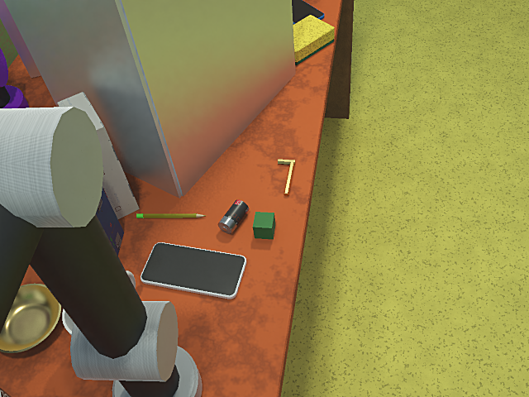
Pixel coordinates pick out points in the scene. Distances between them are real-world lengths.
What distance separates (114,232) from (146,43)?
29.0cm

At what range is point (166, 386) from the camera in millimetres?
634

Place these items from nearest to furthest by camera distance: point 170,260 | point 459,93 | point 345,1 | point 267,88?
point 170,260 → point 267,88 → point 345,1 → point 459,93

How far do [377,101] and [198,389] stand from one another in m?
1.52

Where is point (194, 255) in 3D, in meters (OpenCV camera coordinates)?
(-0.104, 0.085, 0.819)

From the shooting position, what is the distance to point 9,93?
106.6 centimetres

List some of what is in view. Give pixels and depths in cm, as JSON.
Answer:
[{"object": "bowl", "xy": [30, 318], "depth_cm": 78.0}, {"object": "pencil", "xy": [169, 215], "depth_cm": 87.4}]

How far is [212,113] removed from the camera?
2.897 ft

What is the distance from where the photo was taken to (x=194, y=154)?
2.904 feet

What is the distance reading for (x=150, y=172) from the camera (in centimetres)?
89.6

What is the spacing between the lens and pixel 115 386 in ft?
2.21

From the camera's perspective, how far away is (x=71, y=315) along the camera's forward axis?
48.2 cm

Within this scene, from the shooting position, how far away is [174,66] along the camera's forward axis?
0.76 m

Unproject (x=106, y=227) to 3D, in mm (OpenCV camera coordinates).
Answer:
(-228, 41, 796)

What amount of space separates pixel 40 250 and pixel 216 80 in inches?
20.41

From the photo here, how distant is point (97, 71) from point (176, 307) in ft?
1.13

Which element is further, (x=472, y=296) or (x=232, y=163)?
(x=472, y=296)

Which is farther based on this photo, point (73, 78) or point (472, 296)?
point (472, 296)
